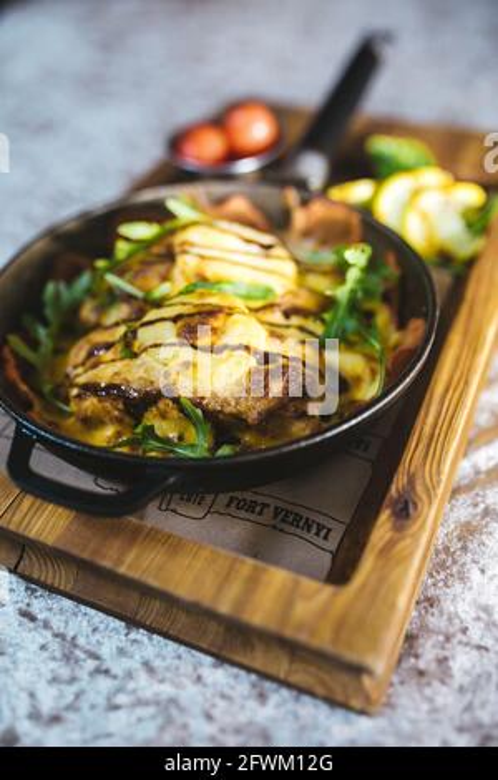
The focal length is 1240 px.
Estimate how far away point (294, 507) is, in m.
0.520
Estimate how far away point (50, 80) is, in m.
0.986
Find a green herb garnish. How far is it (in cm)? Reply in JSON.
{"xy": [352, 301], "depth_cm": 56.8}
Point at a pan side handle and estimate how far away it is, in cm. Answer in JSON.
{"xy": [77, 493], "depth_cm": 47.1}
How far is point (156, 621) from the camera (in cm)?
49.7
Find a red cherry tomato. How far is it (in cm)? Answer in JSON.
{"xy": [251, 128], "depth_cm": 77.5}
